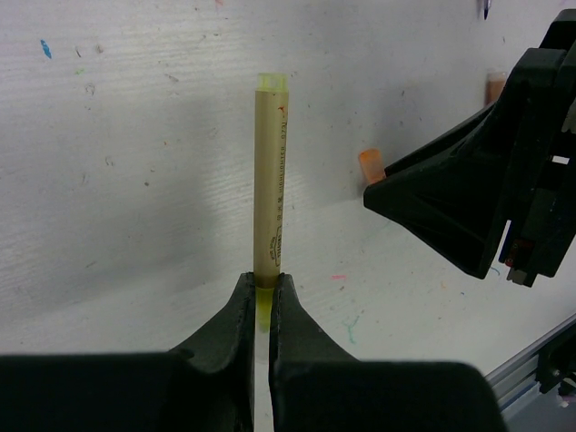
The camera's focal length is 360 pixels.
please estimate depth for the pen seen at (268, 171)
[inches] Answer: The depth is 4.9 in.
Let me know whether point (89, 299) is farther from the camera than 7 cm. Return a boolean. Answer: true
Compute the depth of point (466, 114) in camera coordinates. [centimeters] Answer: About 25.5 cm.
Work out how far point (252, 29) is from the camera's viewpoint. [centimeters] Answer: Its depth is about 17.1 cm.
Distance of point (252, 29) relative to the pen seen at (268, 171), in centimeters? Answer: It comes to 8.8 cm.
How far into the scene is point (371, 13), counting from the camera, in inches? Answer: Around 7.8 in.
